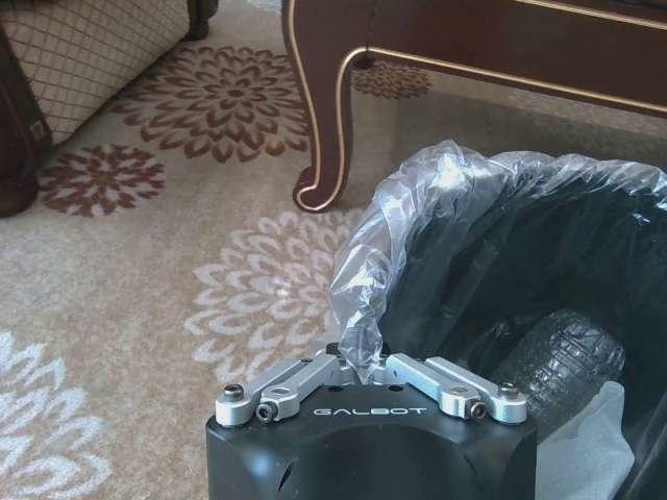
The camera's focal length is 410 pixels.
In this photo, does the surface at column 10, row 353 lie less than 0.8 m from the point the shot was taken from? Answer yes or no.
Yes.

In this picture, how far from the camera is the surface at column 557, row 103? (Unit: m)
About 1.271 m from the camera.

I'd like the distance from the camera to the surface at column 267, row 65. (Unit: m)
Roughly 1.174 m from the viewpoint.

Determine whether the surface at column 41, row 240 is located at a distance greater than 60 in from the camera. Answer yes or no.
No.

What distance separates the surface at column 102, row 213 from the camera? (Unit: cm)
Somewhere near 71.1 cm.

